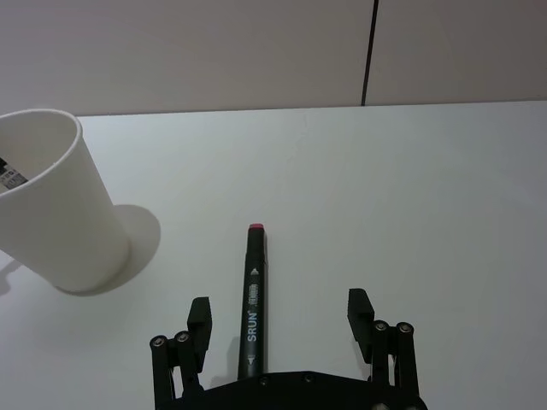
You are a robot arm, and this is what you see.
> distance camera the point at (252,12)
1) 50 inches
2) 13 inches
3) 26 inches
2
> the depth at the red-tipped marker at (253,300)?
1) 5 inches
2) 2 inches
3) 3 inches
4) 9 inches
4
> What's the depth of the point at (517,61) in this frame?
1) 7 inches
2) 54 inches
3) 27 inches
4) 14 inches
4
